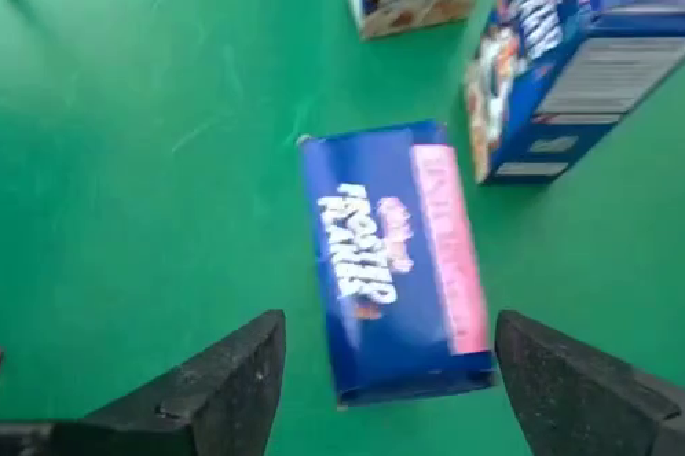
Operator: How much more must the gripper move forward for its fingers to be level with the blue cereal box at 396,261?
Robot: 6 mm
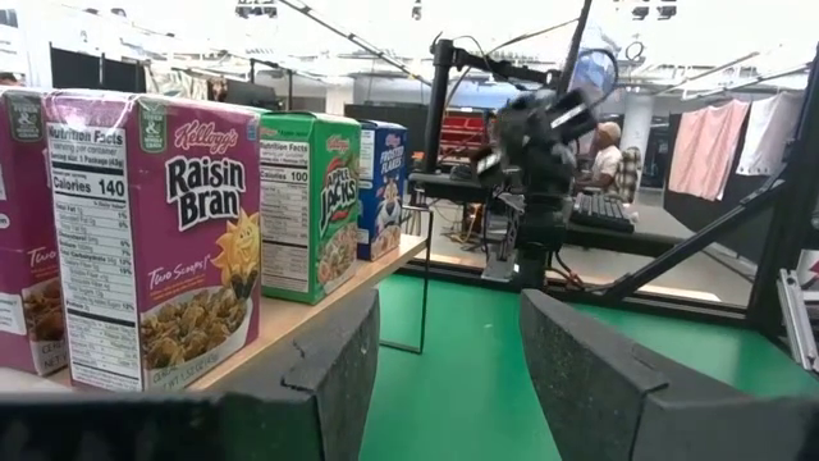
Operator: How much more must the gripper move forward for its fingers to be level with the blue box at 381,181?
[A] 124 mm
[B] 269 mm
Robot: [B]
